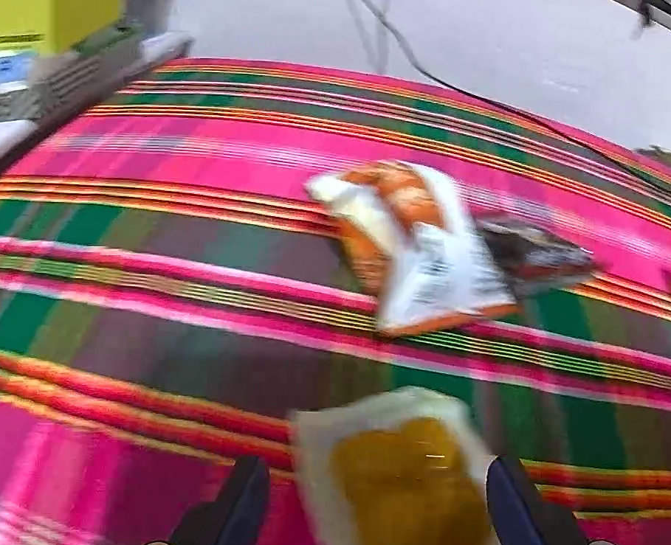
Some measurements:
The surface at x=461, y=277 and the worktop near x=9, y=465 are 7.8 inches apart.
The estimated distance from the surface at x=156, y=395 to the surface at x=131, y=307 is 2.0 inches.
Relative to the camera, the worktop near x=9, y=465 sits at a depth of 5.0 inches.
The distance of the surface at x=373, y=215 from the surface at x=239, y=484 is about 5.3 inches.
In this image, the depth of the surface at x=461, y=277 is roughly 7.2 inches.
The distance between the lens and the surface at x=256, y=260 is 8.8 inches.
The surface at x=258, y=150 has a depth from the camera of 12.5 inches.
